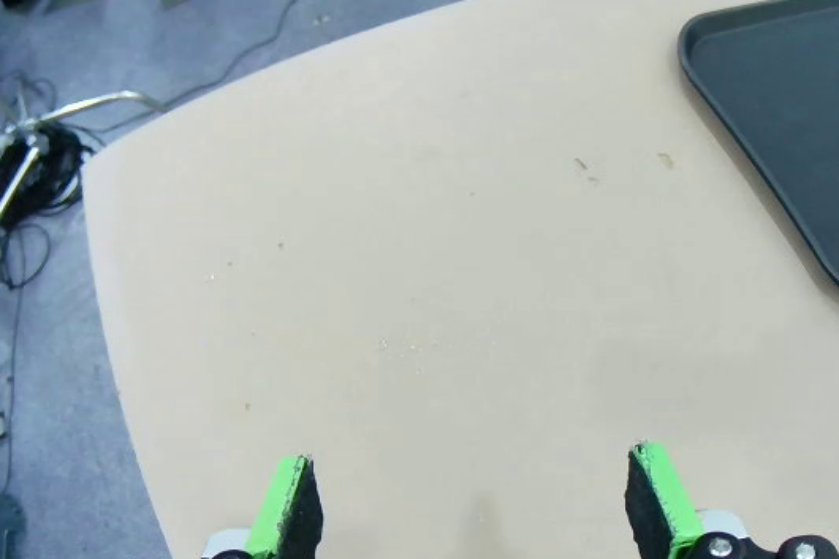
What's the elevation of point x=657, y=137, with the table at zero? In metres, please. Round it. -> Roughly 0.00 m.
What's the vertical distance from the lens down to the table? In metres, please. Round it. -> Roughly 0.30 m.
